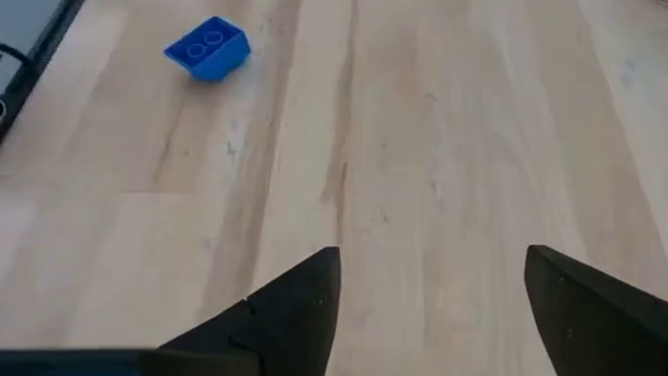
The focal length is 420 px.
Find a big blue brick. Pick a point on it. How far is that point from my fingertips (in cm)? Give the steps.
Where the fingertips would meet: pixel (432, 263), depth ≈ 10.9 cm
Big blue brick: pixel (212, 51), depth ≈ 29.6 cm
Ahead = object depth − fingertip depth = 29.6 − 10.9 = 18.7 cm
Right of the fingertips ≈ -13.7 cm
Down from the fingertips ≈ -11.8 cm
Straight-line distance = √(ahead² + right² + down²) = √(18.7² + (-13.7)² + (-11.8)²) = 26.0 cm
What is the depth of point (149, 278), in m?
0.23
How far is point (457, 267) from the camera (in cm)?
23.6
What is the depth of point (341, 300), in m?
0.23
